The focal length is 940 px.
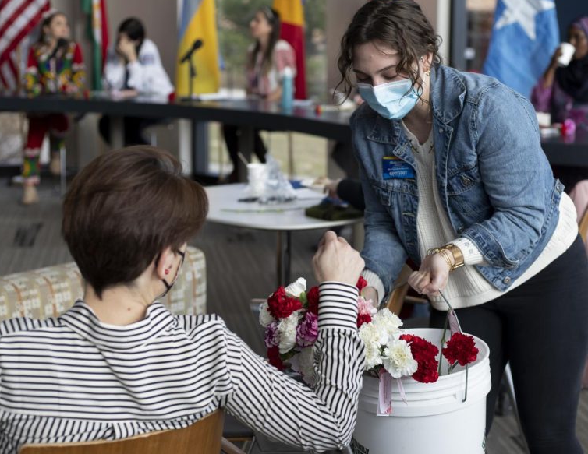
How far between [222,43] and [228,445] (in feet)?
23.4

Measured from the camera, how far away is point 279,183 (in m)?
3.64

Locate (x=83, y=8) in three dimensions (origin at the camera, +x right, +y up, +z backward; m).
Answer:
(-1.97, 2.04, -8.72)

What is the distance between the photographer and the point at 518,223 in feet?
6.08

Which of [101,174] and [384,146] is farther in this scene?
[384,146]

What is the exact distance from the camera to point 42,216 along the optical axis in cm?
711

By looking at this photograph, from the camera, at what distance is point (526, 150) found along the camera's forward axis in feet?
6.05

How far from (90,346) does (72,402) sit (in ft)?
0.27

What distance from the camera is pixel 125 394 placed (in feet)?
4.44

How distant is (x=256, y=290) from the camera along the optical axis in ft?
16.6

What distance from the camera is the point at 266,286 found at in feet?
16.8

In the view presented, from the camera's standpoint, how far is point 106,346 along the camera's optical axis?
133cm

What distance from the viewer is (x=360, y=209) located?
10.8 ft

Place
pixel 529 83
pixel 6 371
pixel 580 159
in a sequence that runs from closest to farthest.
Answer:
pixel 6 371 < pixel 580 159 < pixel 529 83

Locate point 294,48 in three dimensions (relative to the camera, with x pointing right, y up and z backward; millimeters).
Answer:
(3, 1450, -7601)

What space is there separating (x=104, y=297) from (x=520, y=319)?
973mm

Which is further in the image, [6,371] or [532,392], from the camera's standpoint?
[532,392]

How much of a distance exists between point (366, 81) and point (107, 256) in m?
0.77

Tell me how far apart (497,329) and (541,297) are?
0.12 m

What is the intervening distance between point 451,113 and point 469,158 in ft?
0.32

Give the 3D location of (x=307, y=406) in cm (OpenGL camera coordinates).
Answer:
(2, -28, -145)

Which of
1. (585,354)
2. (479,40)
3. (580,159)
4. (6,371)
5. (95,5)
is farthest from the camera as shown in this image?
(95,5)

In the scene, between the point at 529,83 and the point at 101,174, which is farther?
the point at 529,83
